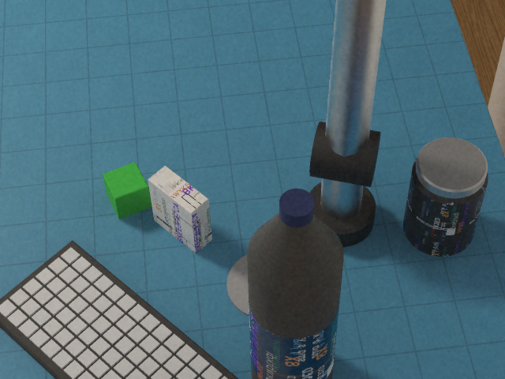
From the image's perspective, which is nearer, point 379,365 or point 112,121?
point 379,365

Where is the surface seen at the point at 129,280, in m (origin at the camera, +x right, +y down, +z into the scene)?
(-0.143, 0.106, 1.209)

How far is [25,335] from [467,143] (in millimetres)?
533

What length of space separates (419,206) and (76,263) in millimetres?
396

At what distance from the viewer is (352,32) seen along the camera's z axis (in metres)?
1.004

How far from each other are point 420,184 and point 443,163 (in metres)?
0.033

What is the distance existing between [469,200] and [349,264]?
0.545 feet

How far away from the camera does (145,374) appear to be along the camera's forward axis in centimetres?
112.0

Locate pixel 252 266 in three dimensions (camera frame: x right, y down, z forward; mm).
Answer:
(0, 69, 938)

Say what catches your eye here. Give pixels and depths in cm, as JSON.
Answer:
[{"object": "cube", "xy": [127, 190], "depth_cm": 123.5}, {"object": "bottle", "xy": [293, 292], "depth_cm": 92.1}]

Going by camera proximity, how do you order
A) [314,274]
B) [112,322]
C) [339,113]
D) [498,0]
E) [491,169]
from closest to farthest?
1. [314,274]
2. [339,113]
3. [112,322]
4. [491,169]
5. [498,0]

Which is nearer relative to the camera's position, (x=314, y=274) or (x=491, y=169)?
(x=314, y=274)

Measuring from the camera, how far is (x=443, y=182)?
1.128 meters

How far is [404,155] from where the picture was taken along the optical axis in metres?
1.315

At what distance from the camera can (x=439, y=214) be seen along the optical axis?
115.2 cm

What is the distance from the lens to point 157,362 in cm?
112.9

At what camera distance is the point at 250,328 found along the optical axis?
3.401ft

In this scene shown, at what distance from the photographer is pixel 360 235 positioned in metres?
1.220
